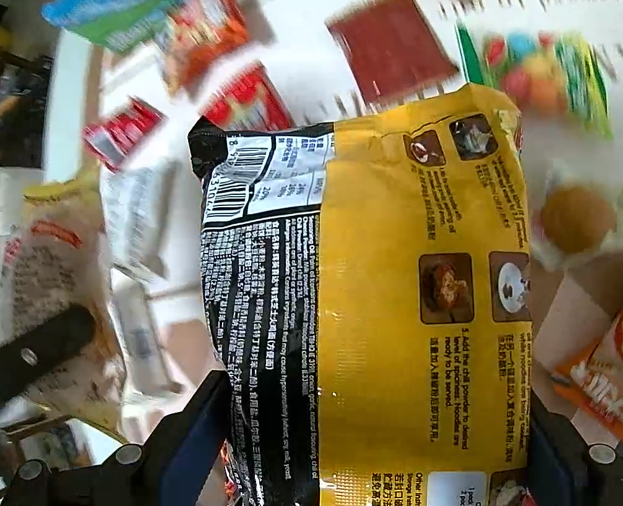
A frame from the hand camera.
Please compare the yellow noodle pack seen at (396,317) and point (362,70) and say which is nearer to the camera. Reply in plain English.
The yellow noodle pack seen at (396,317) sits closer.

For this image, determine the depth of point (107,291). Reply in plain English.
Approximately 17.7 cm.

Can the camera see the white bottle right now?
no

From the camera, how far is point (322,77)? Reply in plain English.
Roughly 25.0 cm.

